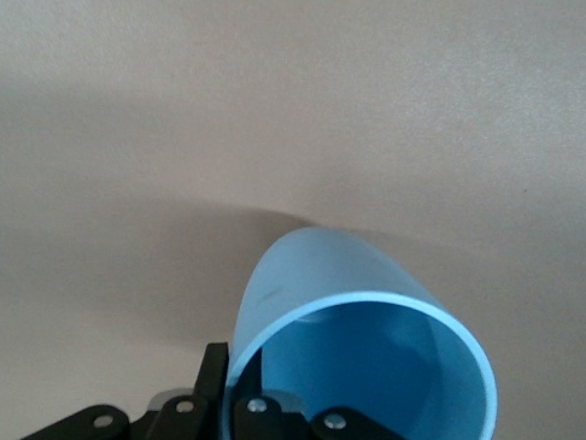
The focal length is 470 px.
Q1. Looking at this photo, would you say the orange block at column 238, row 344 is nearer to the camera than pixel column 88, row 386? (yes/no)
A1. I can't spot any orange block.

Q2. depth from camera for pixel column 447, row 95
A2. Looks like 223 mm.

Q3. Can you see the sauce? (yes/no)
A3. no

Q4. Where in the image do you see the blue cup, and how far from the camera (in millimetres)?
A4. column 361, row 353, 214 mm

